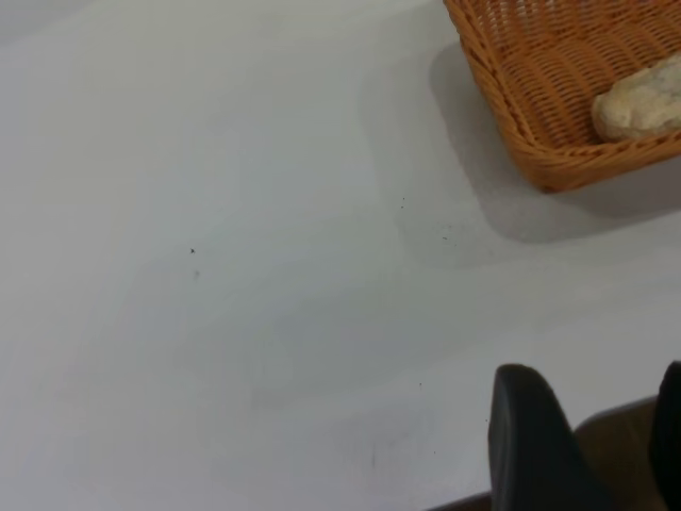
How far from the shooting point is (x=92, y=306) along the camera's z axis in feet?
1.63

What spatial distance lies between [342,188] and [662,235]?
0.23 meters

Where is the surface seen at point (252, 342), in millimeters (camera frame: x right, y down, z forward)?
(-68, 56, 464)

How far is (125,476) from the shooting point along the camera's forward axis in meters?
0.43

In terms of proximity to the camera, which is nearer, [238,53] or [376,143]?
[376,143]

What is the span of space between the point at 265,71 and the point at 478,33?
0.704ft

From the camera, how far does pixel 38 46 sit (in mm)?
637

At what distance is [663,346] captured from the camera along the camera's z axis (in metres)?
0.42

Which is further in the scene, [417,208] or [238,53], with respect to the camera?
[238,53]

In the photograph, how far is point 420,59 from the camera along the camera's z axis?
1.852 feet

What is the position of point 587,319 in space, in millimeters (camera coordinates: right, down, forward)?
(160, 38, 438)

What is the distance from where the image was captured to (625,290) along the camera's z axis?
17.50 inches

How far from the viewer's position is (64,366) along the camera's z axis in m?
0.48

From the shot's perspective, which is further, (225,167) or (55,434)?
(225,167)

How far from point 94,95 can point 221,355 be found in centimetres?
29.1

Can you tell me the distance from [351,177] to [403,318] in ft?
0.42

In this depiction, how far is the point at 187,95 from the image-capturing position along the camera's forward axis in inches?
22.89

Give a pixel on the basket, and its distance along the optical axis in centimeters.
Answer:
[553, 73], 51.6 centimeters
